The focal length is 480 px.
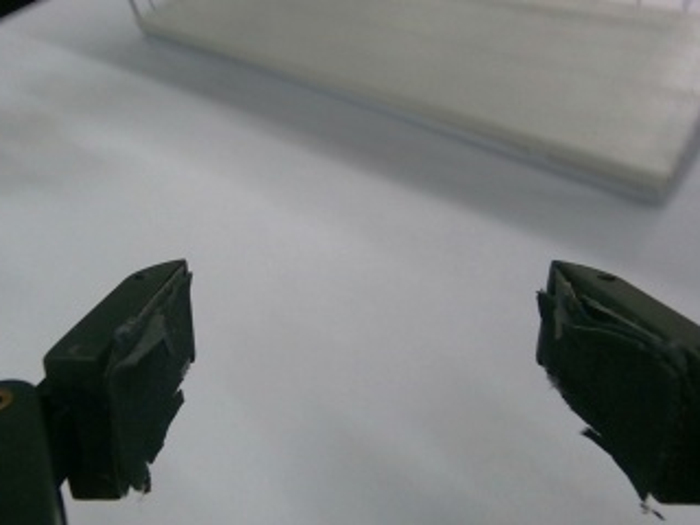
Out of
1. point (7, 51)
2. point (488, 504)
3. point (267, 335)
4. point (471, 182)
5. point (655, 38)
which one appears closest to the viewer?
point (488, 504)

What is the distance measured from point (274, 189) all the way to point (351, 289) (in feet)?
0.254

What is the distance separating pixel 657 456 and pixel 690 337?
18mm

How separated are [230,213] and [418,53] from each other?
0.166 meters

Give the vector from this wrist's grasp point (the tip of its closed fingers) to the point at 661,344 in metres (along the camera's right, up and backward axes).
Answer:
(0.041, -0.005, 0.043)

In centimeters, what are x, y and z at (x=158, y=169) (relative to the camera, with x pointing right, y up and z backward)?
(-11.1, 5.4, -26.9)

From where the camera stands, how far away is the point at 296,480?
16.4 cm

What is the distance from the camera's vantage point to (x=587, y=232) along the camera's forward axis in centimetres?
21.7

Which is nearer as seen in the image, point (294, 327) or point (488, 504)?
point (488, 504)

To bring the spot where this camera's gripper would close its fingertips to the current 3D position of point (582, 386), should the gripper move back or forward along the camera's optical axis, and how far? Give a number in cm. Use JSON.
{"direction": "back", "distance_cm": 2.9}

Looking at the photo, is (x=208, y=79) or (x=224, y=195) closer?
(x=224, y=195)

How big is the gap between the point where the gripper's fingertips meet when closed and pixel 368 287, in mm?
96

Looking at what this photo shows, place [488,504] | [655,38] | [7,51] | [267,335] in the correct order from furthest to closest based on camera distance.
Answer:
[7,51] > [655,38] > [267,335] > [488,504]

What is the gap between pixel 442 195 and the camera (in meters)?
0.238

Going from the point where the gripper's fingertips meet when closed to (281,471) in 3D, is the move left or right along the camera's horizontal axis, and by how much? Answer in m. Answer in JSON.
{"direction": "left", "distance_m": 0.027}

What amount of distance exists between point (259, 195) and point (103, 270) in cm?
8.6

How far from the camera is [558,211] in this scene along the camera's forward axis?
0.742 feet

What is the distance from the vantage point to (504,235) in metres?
0.220

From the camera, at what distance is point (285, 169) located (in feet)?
0.853

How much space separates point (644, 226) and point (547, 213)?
0.131 feet

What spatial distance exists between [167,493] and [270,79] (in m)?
0.254

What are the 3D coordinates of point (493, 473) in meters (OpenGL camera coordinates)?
(0.048, -0.071, -0.161)

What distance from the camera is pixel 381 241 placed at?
0.224 m

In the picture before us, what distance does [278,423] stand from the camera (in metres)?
0.176

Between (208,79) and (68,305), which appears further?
(208,79)

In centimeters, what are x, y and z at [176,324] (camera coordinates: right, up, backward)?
(-3.2, -1.1, -8.5)

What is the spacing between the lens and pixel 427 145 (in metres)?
0.262
